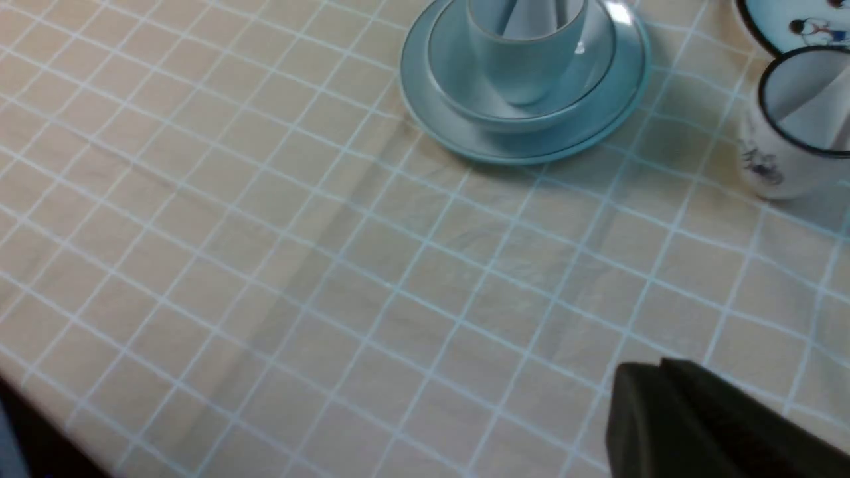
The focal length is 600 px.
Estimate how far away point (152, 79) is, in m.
0.504
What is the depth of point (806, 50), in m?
0.350
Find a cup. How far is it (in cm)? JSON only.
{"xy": [523, 64], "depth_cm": 37.5}
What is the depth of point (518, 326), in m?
0.381
